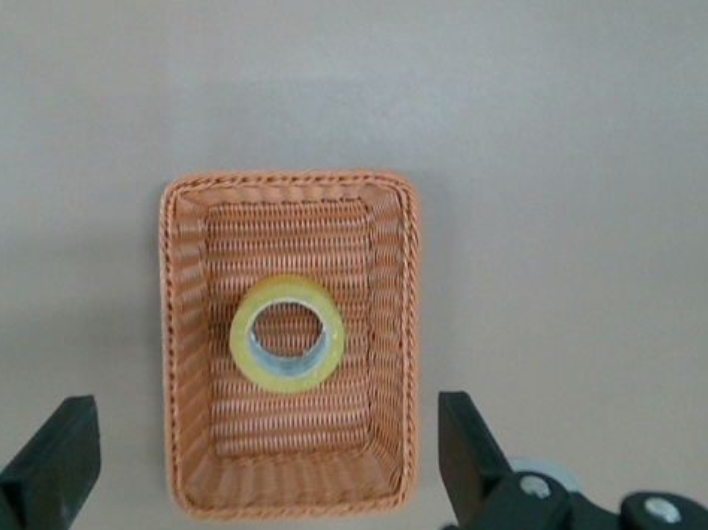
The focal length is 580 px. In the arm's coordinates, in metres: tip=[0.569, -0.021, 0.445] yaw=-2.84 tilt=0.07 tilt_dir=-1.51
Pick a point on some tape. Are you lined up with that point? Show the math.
Tape: at (290, 378)
Where the gripper would land: (286, 229)
Offset right in the picture ≈ 0.002 m
Offset up in the picture ≈ -0.145 m
Picture right, in the arm's axes = (cos(yaw), sin(yaw)) = (cos(-2.84), sin(-2.84)) = (-0.955, -0.297)
Picture up, in the arm's axes = (-sin(yaw), cos(yaw)) = (0.297, -0.955)
Move = offset right × picture right + offset up × picture up = 0.002 × (-0.955, -0.297) + (-0.145) × (0.297, -0.955) = (-0.045, 0.138) m
New position = tip + move = (0.569, -0.021) + (-0.045, 0.138) = (0.524, 0.117) m
Distance to move = √((-0.045)² + 0.138²) = 0.145 m
Lined up (within 0.02 m)? 0.145 ≥ 0.02, so no
